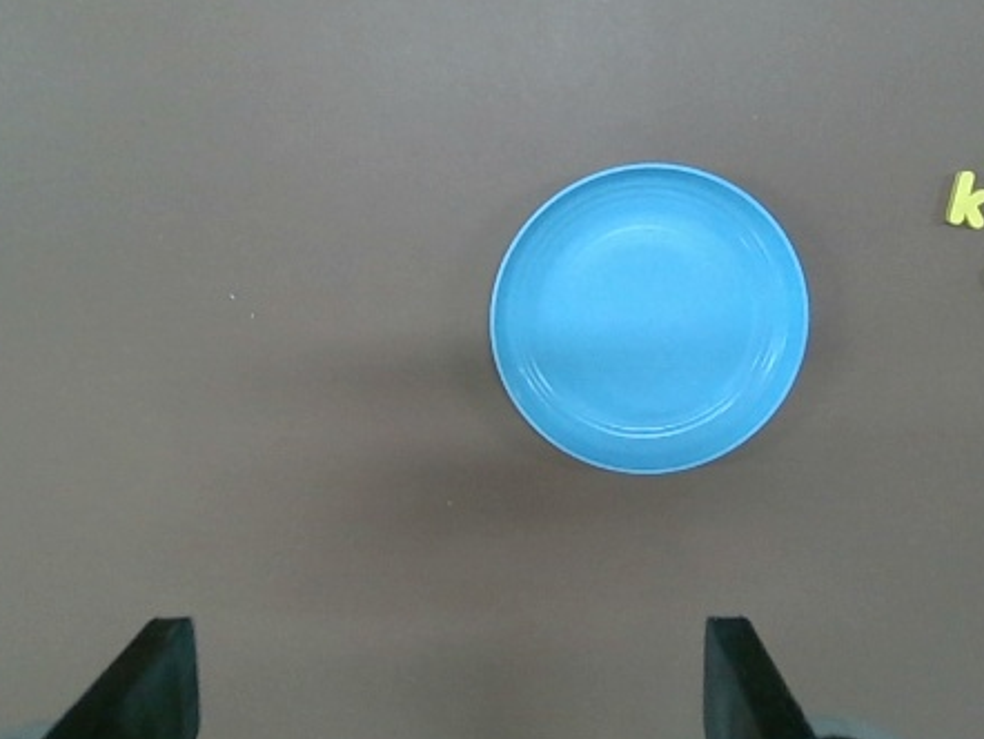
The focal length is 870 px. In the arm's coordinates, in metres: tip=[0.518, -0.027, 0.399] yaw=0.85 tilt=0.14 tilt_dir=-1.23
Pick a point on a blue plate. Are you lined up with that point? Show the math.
Blue plate: pixel (651, 319)
Where the gripper would land: (534, 278)
Offset right in the picture ≈ 0.074 m
Offset up in the picture ≈ -0.028 m
Picture right, in the arm's axes = (cos(yaw), sin(yaw)) = (cos(0.85), sin(0.85)) = (0.660, 0.751)
Picture up, in the arm's axes = (-sin(yaw), cos(yaw)) = (-0.751, 0.660)
Move = offset right × picture right + offset up × picture up = 0.074 × (0.660, 0.751) + (-0.028) × (-0.751, 0.660) = (0.070, 0.037) m
New position = tip + move = (0.518, -0.027) + (0.070, 0.037) = (0.588, 0.010) m
Distance to move = √(0.070² + 0.037²) = 0.079 m
Lined up (within 0.02 m)? 0.079 ≥ 0.02, so no
